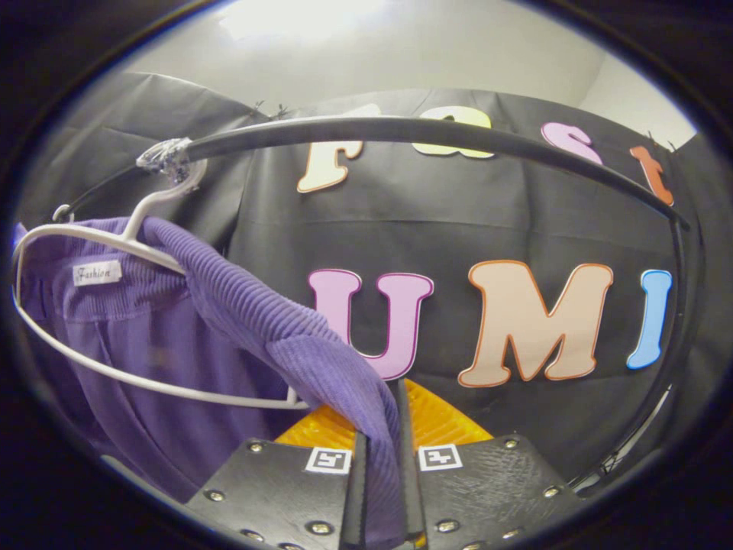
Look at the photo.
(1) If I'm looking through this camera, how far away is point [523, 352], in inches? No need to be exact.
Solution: 16 inches
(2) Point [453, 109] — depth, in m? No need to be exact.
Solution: 0.57 metres
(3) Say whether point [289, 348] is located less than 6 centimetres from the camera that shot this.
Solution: no
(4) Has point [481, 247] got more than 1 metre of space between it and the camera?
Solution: no
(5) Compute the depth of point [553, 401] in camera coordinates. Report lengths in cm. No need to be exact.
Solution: 36 centimetres
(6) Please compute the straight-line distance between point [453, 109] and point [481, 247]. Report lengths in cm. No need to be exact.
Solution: 55 centimetres
